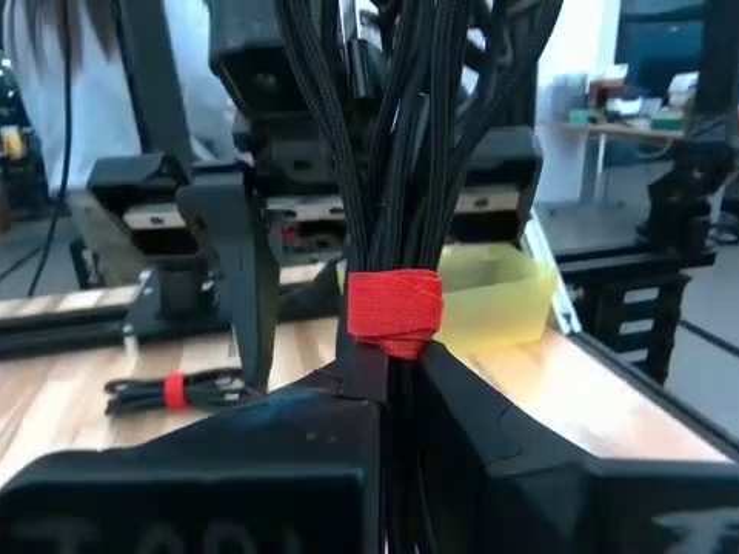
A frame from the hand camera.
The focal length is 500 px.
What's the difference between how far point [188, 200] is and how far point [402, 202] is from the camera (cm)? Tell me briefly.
by 7.7 centimetres

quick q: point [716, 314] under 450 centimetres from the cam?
yes

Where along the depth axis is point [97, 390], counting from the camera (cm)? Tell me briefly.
Close to 42.2 centimetres.

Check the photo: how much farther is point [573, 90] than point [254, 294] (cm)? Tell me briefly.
362.0 centimetres, approximately.

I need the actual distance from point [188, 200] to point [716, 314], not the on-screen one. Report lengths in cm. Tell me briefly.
It comes to 264.7 centimetres.

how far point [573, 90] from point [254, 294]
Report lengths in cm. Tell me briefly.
Roughly 418.4 centimetres in a straight line.

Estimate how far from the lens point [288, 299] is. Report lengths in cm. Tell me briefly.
Close to 54.2 centimetres.

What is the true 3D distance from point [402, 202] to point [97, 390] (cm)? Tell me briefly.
roughly 41.6 centimetres

